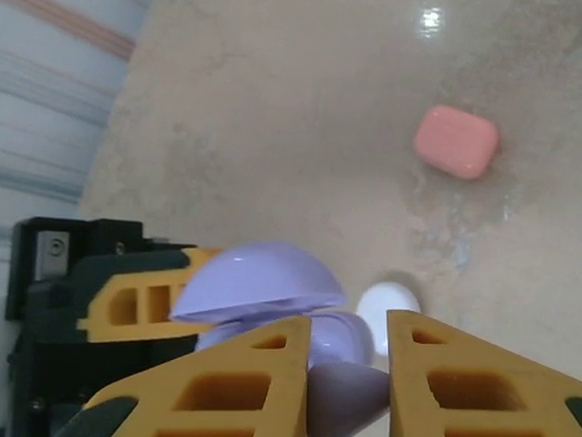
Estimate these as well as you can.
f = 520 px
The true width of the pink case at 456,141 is 0.059 metres.
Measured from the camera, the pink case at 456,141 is 0.369 metres away.
